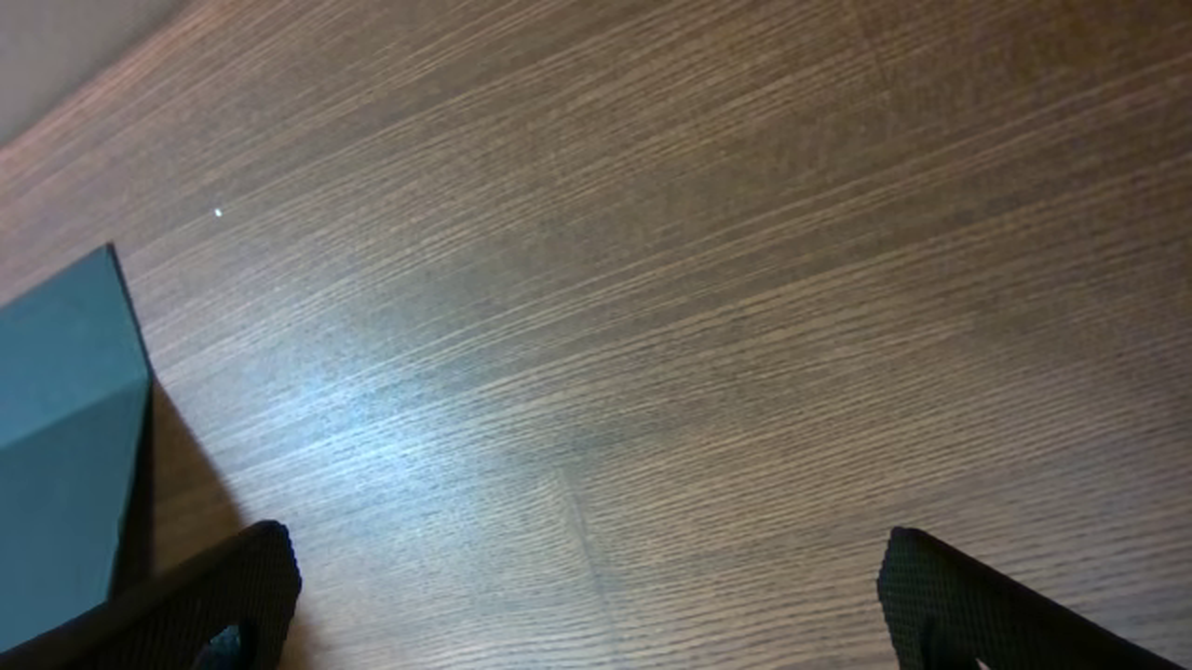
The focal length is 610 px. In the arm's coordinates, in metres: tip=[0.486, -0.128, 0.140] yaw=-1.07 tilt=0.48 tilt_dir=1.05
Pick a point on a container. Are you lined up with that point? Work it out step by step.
Container: at (67, 428)
Going straight down, the gripper lands at: (693, 413)
Offset right in the image ≈ -0.348 m
Offset up in the image ≈ -0.025 m
Image right, in the arm's axes = (cos(yaw), sin(yaw)) = (cos(-1.07), sin(-1.07)) = (0.480, -0.877)
Image up, in the arm's axes = (-sin(yaw), cos(yaw)) = (0.877, 0.480)
Move = offset right * image right + offset up * image up = -0.348 * (0.480, -0.877) + (-0.025) * (0.877, 0.480) = (-0.189, 0.293) m
Goal = tip + move = (0.486, -0.128) + (-0.189, 0.293) = (0.297, 0.165) m
Distance to move = sqrt((-0.189)^2 + 0.293^2) = 0.349 m
Lined up (within 0.02 m)? 0.349 >= 0.02, so no
